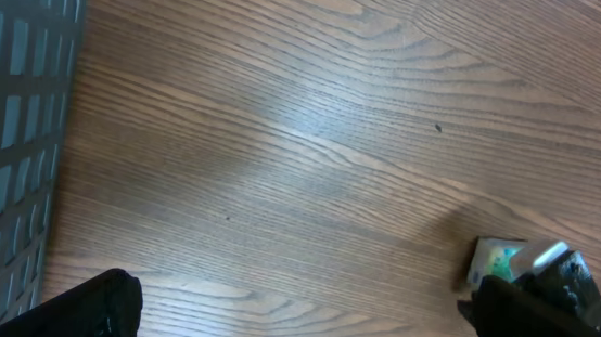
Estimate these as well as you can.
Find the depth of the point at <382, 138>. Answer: 33.5 cm or so.
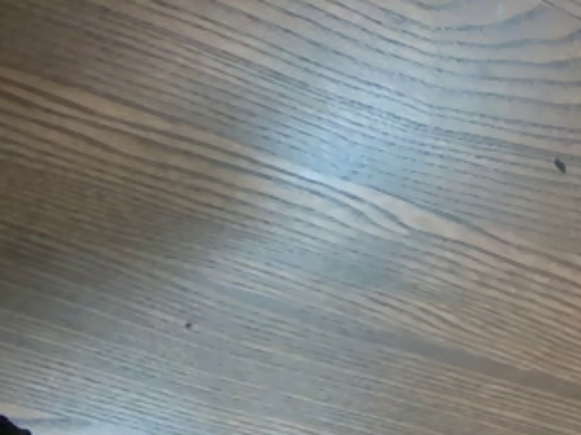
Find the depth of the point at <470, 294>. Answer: 34.3 cm or so.
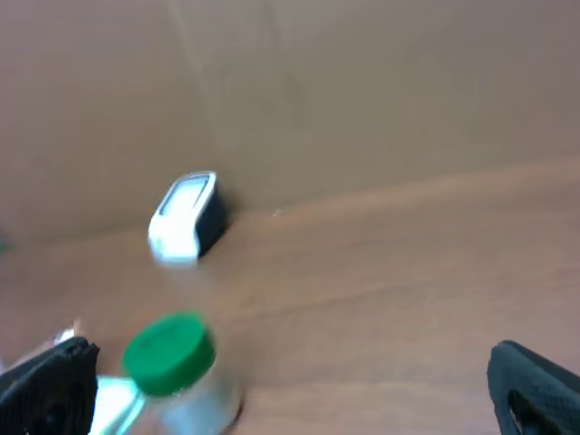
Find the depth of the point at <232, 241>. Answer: 61.1 cm or so.
